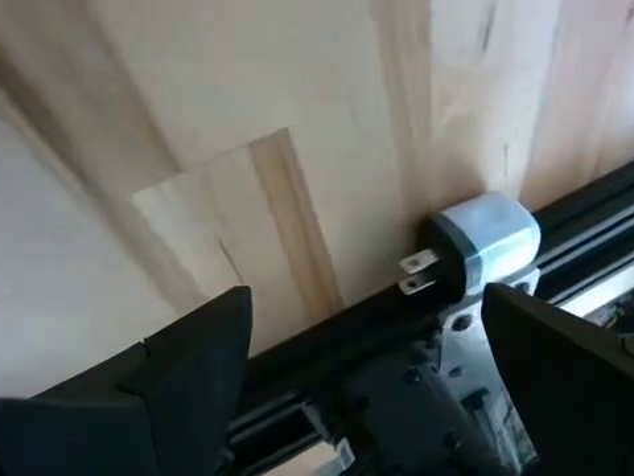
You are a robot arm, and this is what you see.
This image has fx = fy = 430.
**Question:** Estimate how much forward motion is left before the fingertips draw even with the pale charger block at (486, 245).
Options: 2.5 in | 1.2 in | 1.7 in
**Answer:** 1.7 in

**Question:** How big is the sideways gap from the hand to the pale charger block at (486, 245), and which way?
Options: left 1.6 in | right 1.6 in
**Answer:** right 1.6 in

